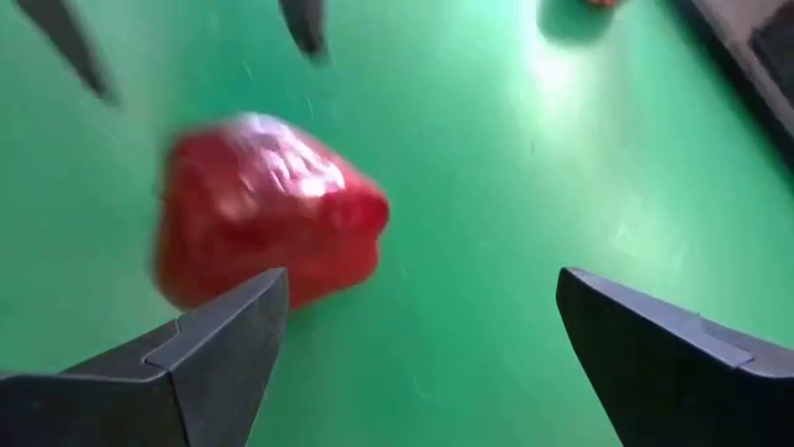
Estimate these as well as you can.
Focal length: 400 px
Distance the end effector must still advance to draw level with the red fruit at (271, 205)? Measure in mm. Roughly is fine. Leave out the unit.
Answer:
29
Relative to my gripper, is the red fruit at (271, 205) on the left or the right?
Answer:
left
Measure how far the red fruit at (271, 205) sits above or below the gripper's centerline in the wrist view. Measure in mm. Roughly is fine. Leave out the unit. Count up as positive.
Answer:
+16
